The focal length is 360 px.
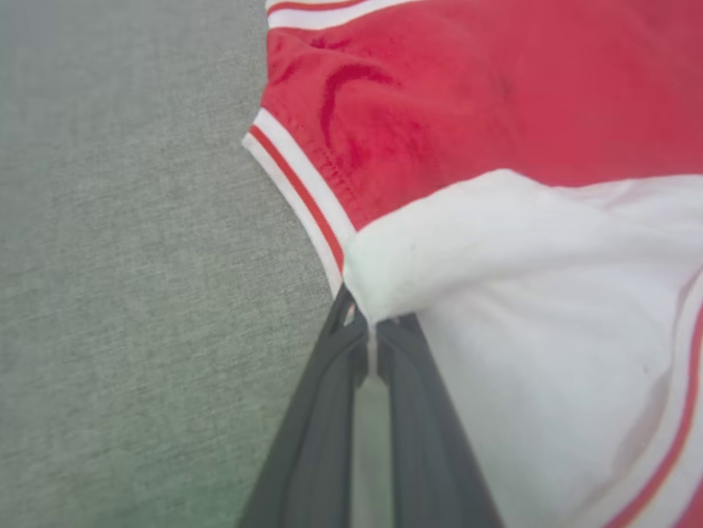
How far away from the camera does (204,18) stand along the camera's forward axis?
18.6 centimetres

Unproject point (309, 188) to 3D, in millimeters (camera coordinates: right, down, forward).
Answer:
(-15, -27, 129)

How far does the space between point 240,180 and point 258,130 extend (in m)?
0.020

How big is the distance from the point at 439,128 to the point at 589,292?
0.246 ft

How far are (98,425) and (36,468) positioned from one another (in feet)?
0.066

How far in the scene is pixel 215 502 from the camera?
3.87 inches

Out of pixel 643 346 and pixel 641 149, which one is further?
pixel 641 149

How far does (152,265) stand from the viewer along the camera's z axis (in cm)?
12.6

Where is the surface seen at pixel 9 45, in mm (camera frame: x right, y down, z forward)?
(-186, -118, 195)

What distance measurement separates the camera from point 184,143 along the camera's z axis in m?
0.147

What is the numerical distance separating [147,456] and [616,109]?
0.205 meters

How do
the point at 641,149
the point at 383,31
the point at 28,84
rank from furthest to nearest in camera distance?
the point at 28,84 → the point at 383,31 → the point at 641,149

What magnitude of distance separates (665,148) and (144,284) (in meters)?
0.198

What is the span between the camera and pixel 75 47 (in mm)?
185

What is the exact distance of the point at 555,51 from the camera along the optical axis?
14.6 cm

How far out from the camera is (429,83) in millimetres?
136

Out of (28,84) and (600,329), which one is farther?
(28,84)

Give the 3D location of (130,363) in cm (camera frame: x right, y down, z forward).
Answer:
(-6.6, 3.0, 11.4)

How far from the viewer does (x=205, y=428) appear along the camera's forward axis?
105 mm

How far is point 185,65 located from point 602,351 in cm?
20.4

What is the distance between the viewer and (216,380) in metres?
0.110

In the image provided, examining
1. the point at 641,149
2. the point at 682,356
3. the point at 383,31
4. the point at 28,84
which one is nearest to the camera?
the point at 682,356

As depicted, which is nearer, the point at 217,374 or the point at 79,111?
the point at 217,374
